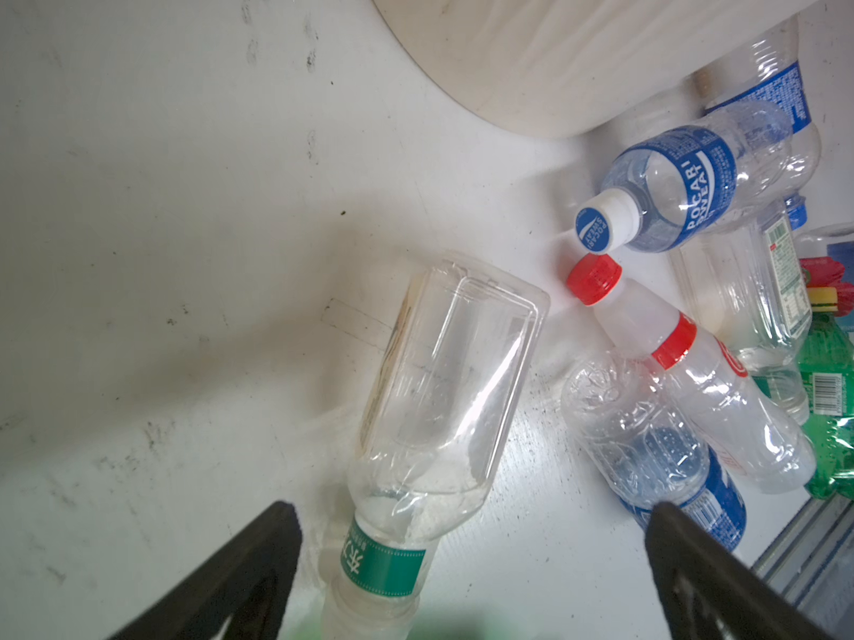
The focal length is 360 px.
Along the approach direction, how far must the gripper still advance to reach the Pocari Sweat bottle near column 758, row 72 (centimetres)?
23.2 centimetres.
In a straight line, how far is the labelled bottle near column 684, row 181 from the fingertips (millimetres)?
188 millimetres.
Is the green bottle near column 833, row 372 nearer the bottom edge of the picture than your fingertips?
No.
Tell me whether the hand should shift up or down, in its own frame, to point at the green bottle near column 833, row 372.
Down.
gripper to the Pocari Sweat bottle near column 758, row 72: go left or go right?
Right.
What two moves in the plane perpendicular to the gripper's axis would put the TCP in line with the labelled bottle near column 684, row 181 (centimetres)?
11.2 centimetres to the right / 6.4 centimetres up.
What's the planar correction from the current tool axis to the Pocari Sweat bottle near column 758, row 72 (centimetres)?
19.8 centimetres to the right / 12.0 centimetres up.
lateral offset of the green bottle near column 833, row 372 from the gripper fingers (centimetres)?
28.1 centimetres to the right.
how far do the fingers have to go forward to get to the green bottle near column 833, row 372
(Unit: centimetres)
16.9 centimetres.
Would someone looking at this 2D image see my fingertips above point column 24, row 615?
Yes.
